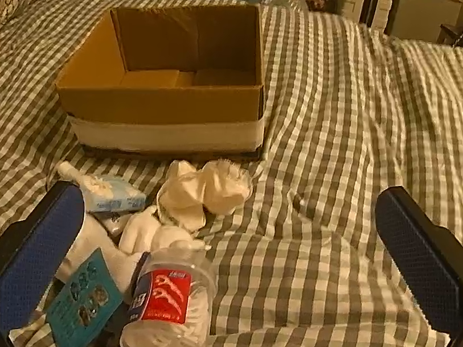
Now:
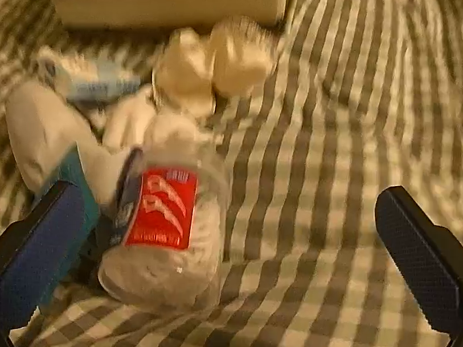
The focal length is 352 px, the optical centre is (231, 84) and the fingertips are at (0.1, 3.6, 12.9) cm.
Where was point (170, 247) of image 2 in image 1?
[172, 322]
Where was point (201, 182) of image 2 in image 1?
[194, 279]
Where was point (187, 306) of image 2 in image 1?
out of view
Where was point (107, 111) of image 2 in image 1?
[120, 221]
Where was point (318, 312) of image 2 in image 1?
out of view
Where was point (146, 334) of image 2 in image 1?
out of view
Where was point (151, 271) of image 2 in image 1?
[158, 338]
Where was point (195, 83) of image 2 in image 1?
[189, 205]
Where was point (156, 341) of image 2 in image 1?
out of view
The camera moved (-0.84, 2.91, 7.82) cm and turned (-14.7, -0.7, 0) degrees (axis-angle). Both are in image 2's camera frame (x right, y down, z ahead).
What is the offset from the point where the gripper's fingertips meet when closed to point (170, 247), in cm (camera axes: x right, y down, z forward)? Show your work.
In image 1: (172, 322)
Lens distortion: too large to triangulate
Depth by eye ~ 14.4 cm
Right of the camera ~ -2.7 cm
Down from the camera ~ 7.3 cm
Offset = (right, down, depth) - fingertips = (-2.7, 7.3, 14.4) - (0.1, 3.6, 12.9) = (-2.8, 3.7, 1.5) cm
Would the fingertips close on that exact spot? no
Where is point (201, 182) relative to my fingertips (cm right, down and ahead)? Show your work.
In image 1: (194, 279)
Lens distortion: too large to triangulate
Depth by eye ~ 18.5 cm
Right of the camera ~ -1.6 cm
Down from the camera ~ 5.3 cm
Offset = (right, down, depth) - fingertips = (-1.6, 5.3, 18.5) - (0.1, 3.6, 12.9) = (-1.7, 1.7, 5.6) cm
Would the fingertips close on that exact spot? no
